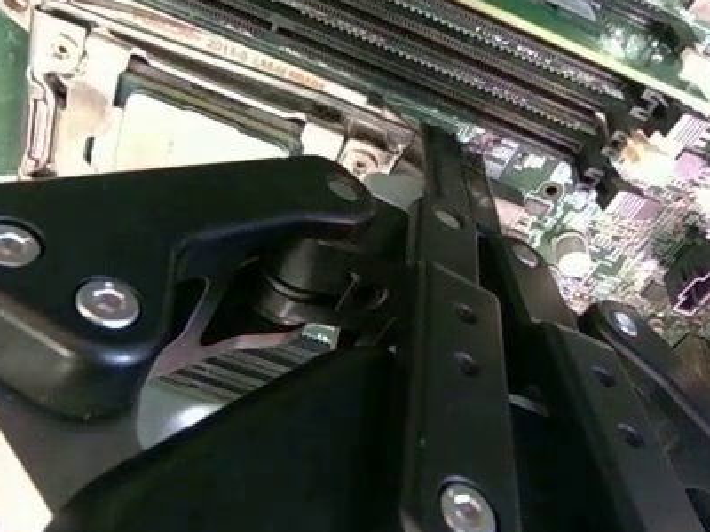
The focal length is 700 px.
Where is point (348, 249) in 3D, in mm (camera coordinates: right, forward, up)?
(-1, 108, 3)

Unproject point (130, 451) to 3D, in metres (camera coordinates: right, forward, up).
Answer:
(-0.023, 0.073, -0.019)

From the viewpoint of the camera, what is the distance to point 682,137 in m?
0.13

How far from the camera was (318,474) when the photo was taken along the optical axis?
71 mm

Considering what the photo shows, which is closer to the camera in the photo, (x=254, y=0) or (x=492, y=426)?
(x=492, y=426)

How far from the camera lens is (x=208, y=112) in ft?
0.51

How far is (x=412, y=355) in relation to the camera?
3.25 inches

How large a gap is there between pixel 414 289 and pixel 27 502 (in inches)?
1.98

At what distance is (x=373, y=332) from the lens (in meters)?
0.10

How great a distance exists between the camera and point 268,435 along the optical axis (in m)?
0.07

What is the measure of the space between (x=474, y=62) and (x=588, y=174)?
3.3 cm

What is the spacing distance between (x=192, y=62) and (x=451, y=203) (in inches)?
2.64

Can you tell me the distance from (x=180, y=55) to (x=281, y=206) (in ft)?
0.22

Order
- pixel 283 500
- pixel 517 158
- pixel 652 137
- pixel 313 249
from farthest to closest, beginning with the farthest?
1. pixel 517 158
2. pixel 652 137
3. pixel 313 249
4. pixel 283 500

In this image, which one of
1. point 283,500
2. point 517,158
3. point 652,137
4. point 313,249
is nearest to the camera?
point 283,500

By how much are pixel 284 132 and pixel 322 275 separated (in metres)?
0.06

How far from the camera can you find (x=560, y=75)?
14.4cm

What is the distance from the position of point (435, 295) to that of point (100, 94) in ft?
0.33

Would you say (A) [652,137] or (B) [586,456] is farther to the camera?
(A) [652,137]

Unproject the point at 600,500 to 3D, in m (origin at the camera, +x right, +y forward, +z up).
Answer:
(0.026, 0.075, -0.025)

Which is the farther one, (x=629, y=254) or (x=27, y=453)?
(x=629, y=254)

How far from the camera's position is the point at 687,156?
15.4 cm

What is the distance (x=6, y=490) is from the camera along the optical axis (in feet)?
0.23
